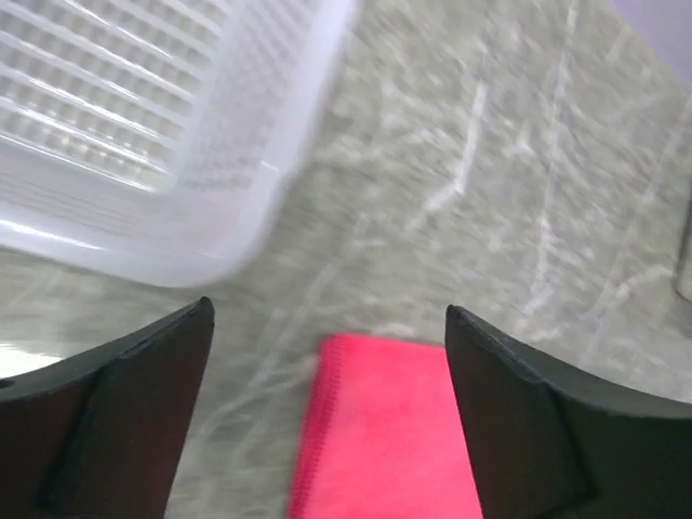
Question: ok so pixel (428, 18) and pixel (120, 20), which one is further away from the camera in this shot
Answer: pixel (428, 18)

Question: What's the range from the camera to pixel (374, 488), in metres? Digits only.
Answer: 0.329

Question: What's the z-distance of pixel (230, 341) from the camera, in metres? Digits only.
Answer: 0.282

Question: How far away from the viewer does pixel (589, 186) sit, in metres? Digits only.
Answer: 0.440

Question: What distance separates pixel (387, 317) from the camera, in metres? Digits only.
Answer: 0.335

